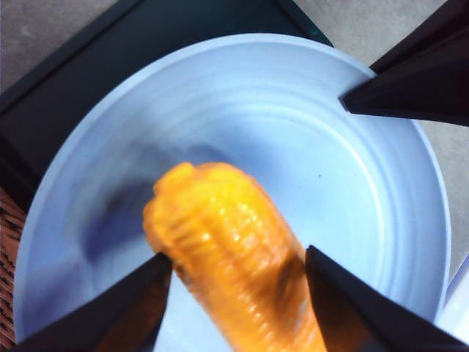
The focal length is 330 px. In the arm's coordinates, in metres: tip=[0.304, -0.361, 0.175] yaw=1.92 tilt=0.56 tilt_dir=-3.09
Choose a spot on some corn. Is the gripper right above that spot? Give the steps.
Corn: pixel (228, 250)
Going straight down, the gripper lands at: (242, 256)
Gap right in the picture ~ -0.008 m
Gap up in the picture ~ 0.003 m
Picture right, in the arm's axes = (cos(yaw), sin(yaw)) = (cos(1.92), sin(1.92)) = (-0.342, 0.940)
Picture up, in the arm's axes = (-sin(yaw), cos(yaw)) = (-0.940, -0.342)
Move = gap right * picture right + gap up * picture up = -0.008 * (-0.342, 0.940) + 0.003 * (-0.940, -0.342) = (0.000, -0.009) m
Goal = tip + move = (0.304, -0.361) + (0.000, -0.009) = (0.304, -0.370) m
Length of the move = sqrt(0.000**2 + (-0.009)**2) = 0.009 m
Lined up (within 0.02 m)? 0.009 < 0.02, so yes
